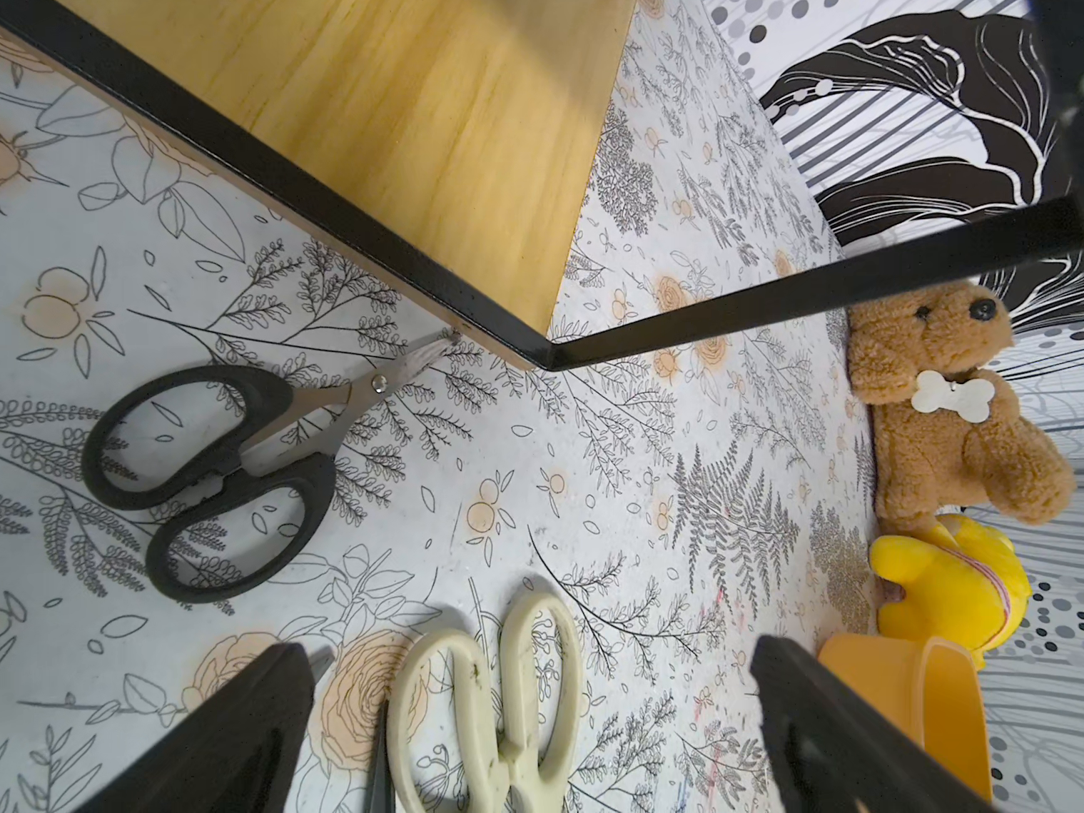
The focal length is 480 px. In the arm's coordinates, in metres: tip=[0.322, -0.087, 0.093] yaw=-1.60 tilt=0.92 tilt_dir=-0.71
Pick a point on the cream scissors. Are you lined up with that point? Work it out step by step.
Cream scissors: pixel (502, 766)
Where the gripper would land if lowered straight down: (359, 593)
Gap right in the image: about 0.055 m
Gap up in the image: about -0.061 m
Image right, in the arm's axes = (cos(yaw), sin(yaw)) = (cos(-1.60), sin(-1.60)) = (-0.029, -1.000)
Image up, in the arm's axes = (-sin(yaw), cos(yaw)) = (1.000, -0.029)
Move = gap right * image right + gap up * image up = 0.055 * (-0.029, -1.000) + (-0.061) * (1.000, -0.029) = (-0.063, -0.053) m
Target = tip + move = (0.322, -0.087) + (-0.063, -0.053) = (0.259, -0.140) m
Distance to move = sqrt((-0.063)^2 + (-0.053)^2) = 0.082 m
Lined up (within 0.02 m)? 0.082 >= 0.02, so no
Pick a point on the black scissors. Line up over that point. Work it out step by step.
Black scissors: pixel (278, 404)
Where the gripper would land if lowered straight down: (359, 593)
Gap right in the image: about -0.031 m
Gap up in the image: about 0.054 m
Image right, in the arm's axes = (cos(yaw), sin(yaw)) = (cos(-1.60), sin(-1.60)) = (-0.029, -1.000)
Image up, in the arm's axes = (-sin(yaw), cos(yaw)) = (1.000, -0.029)
Move = gap right * image right + gap up * image up = -0.031 * (-0.029, -1.000) + 0.054 * (1.000, -0.029) = (0.055, 0.029) m
Target = tip + move = (0.322, -0.087) + (0.055, 0.029) = (0.377, -0.058) m
Distance to move = sqrt(0.055^2 + 0.029^2) = 0.062 m
Lined up before the move (within 0.02 m)? 0.062 >= 0.02, so no
